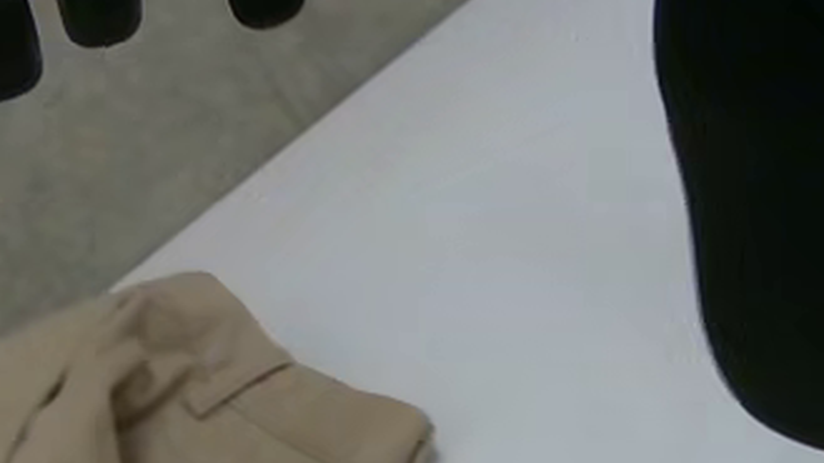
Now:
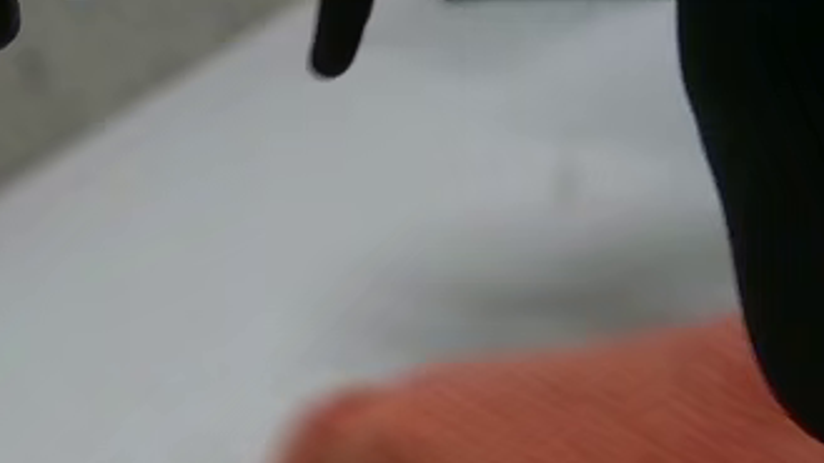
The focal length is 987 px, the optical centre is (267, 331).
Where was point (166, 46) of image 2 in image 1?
out of view
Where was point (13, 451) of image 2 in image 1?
[629, 218]
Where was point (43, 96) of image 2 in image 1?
out of view
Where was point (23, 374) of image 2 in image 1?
[593, 159]
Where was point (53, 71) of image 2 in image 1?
out of view
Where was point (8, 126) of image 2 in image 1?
out of view
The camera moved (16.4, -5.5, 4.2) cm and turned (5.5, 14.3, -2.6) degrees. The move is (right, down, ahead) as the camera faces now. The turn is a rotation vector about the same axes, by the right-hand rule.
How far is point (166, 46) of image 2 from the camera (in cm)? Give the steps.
Match in image 1: out of view, so can't triangulate
Depth by eye ≈ 87.3 cm
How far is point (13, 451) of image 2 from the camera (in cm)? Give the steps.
Match in image 1: (629, 218)
Lens distortion: small
Without the rotation = (629, 218) rotated by (-5.5, -14.3, 2.6) degrees = (369, 327)
Disparity in x = 369 − 13 = 356 px
Pixels from centre = 369 − 267 = 102 px
Depth = (focal length × move right − pixels from centre × move ahead) / disparity = (987 × 16.4 − 102 × 4.2) / 356 = (16186.8 − 428.4) / 356 = 15758.4 / 356 = 44.3 cm
